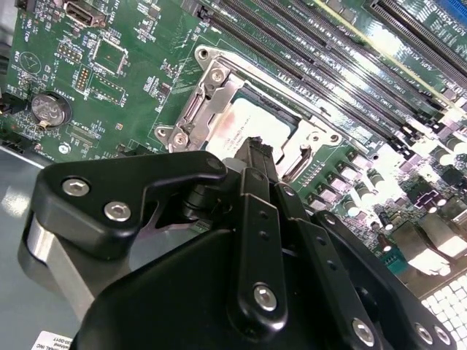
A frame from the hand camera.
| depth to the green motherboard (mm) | 171 |
